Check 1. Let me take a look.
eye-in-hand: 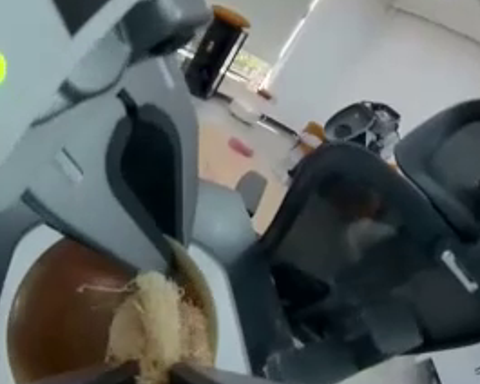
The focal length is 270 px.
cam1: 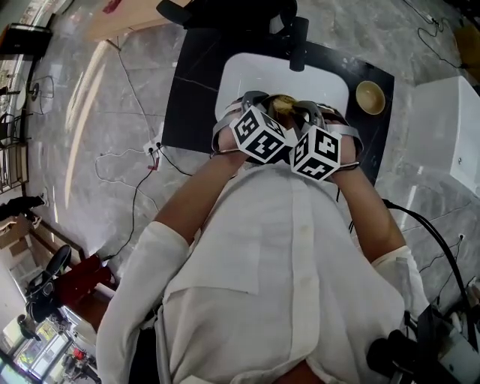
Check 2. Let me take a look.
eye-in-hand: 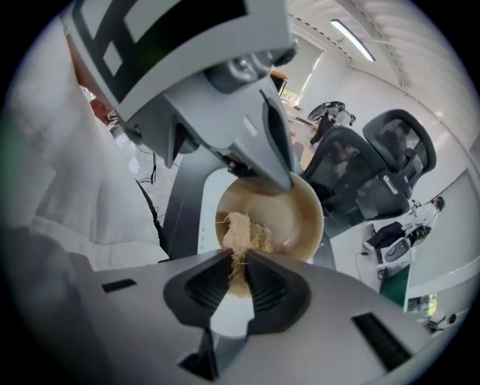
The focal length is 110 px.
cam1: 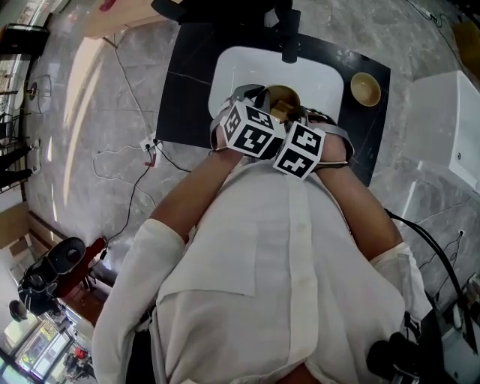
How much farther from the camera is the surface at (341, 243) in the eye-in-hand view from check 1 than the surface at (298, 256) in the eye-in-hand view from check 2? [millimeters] 370 millimetres
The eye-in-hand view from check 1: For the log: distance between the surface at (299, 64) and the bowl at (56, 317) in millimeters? about 4514 millimetres
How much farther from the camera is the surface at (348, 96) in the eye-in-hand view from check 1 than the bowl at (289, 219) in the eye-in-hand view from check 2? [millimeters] 4028 millimetres
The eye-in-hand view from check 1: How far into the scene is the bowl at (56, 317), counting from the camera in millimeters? about 117 millimetres
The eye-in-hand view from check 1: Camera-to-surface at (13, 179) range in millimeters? about 67 millimetres
